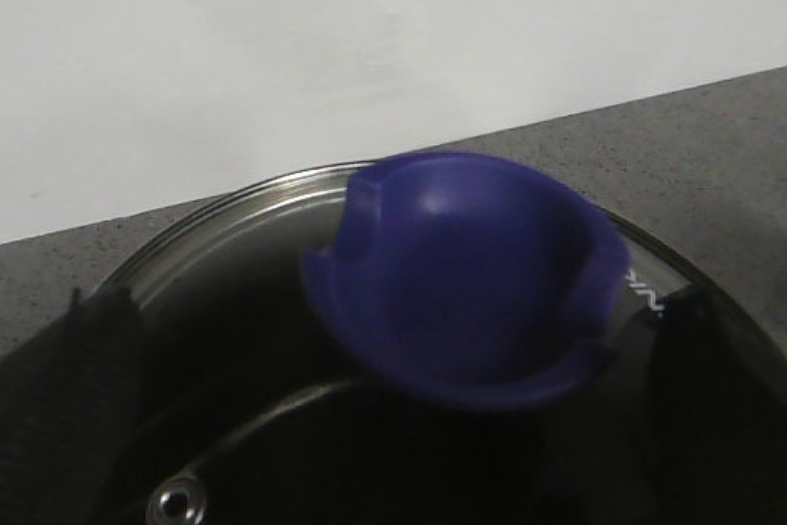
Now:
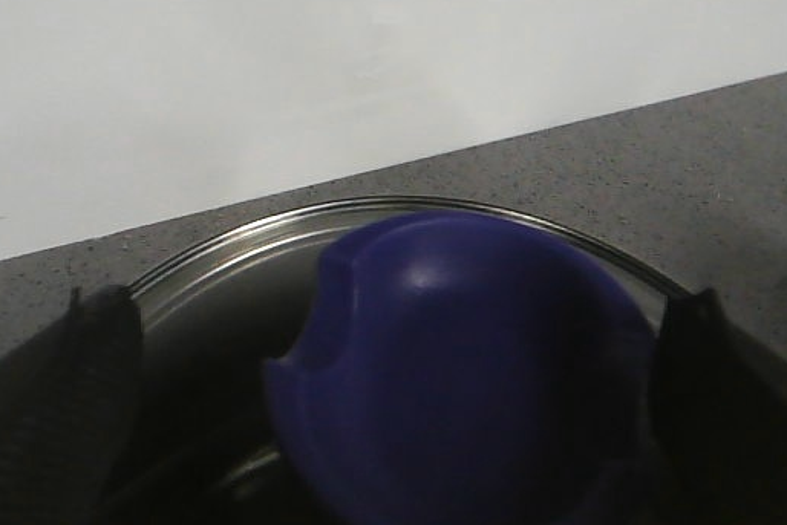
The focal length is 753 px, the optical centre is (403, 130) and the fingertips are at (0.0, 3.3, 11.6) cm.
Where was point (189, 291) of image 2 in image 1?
[211, 241]
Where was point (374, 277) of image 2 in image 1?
[394, 200]
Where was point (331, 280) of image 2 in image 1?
[356, 199]
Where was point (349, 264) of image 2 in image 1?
[374, 186]
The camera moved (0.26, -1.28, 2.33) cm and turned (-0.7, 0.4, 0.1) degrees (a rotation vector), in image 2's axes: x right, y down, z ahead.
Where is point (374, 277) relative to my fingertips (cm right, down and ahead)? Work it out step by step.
In image 1: (394, 200)
Lens distortion: small
With the camera's turn undone = (394, 200) rotated by (0.7, -0.4, -0.1) degrees = (389, 191)
Shift in y = 191 - 277 = -86 px
Pixels from centre = 191 - 130 = 61 px
Depth = (focal length × move down - pixels from centre × move ahead) / shift = (753 × (-1.28) - 61 × 2.33) / (-86) = (-963.84 - 142.13) / (-86) = -1105.97 / (-86) = 12.9 cm
Right of the camera = (x - centre x) × depth / focal length = (374 - 403) × 12.9 / 753 = -0.5 cm
Down from the camera = (y - centre y) × depth / focal length = (277 - 130) × 12.9 / 753 = 2.5 cm
Offset = (right, down, depth) - fingertips = (-0.5, 2.5, 12.9) - (0.0, 3.3, 11.6) = (-0.5, -0.8, 1.3) cm
If I closed now, would that point be between the fingertips? maybe
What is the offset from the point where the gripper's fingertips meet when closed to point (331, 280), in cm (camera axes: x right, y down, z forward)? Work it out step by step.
In image 1: (356, 199)
Lens distortion: small
With the camera's turn undone = (356, 199) rotated by (0.7, -0.4, -0.1) degrees = (351, 190)
Shift in y = 190 - 280 = -90 px
Pixels from centre = 190 - 130 = 60 px
Depth = (focal length × move down - pixels from centre × move ahead) / shift = (753 × (-1.28) - 60 × 2.33) / (-90) = (-963.84 - 139.8) / (-90) = -1103.64 / (-90) = 12.3 cm
Right of the camera = (x - centre x) × depth / focal length = (331 - 403) × 12.3 / 753 = -1.2 cm
Down from the camera = (y - centre y) × depth / focal length = (280 - 130) × 12.3 / 753 = 2.5 cm
Offset = (right, down, depth) - fingertips = (-1.2, 2.5, 12.3) - (0.0, 3.3, 11.6) = (-1.2, -0.8, 0.7) cm
If I closed now, would that point be between the fingertips? maybe
